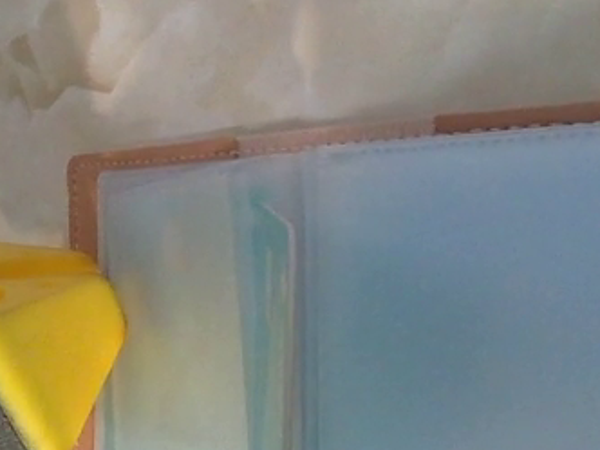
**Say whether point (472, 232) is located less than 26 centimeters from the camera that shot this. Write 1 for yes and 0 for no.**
1

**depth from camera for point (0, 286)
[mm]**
approx. 137 millimeters

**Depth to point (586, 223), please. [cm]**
approx. 9.8 centimeters

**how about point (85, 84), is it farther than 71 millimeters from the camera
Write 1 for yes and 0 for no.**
1

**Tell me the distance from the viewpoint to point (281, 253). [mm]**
approx. 133 millimeters

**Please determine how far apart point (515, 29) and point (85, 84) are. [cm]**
approx. 10.8 centimeters

